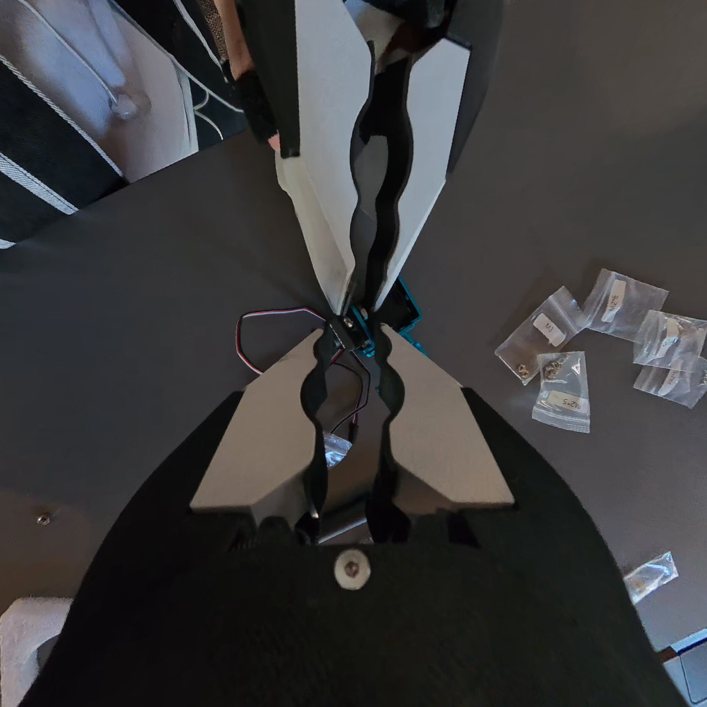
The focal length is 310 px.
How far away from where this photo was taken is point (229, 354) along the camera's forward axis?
20.3 cm

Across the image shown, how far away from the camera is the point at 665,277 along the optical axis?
22.2cm

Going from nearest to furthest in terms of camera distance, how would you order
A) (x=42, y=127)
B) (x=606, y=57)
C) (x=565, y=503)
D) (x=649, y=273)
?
(x=565, y=503) < (x=42, y=127) < (x=606, y=57) < (x=649, y=273)

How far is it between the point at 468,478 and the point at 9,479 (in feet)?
0.966

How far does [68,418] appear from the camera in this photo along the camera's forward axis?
0.201 meters

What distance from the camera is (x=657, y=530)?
0.912ft

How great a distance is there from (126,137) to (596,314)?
0.329m

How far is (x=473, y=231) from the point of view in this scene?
0.201 meters

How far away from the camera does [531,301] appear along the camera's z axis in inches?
8.52

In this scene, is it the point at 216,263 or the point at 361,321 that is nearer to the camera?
the point at 361,321

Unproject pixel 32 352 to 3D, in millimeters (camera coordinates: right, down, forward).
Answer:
(-196, -1, 190)

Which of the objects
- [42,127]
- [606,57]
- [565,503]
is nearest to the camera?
[565,503]

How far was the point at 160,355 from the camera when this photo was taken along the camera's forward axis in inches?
7.82

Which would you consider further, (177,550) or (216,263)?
(216,263)

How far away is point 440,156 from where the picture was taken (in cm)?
12.3

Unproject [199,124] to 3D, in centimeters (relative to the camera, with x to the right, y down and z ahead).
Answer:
(-17.2, -25.6, 34.7)

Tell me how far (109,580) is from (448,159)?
0.160 m

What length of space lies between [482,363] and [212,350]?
0.620 feet

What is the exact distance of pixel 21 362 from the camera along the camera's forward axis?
0.191m

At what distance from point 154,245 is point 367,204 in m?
0.128

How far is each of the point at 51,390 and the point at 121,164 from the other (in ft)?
0.478

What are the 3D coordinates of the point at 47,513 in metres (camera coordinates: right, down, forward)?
(-0.212, 0.110, 0.214)

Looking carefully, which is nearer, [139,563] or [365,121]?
[139,563]
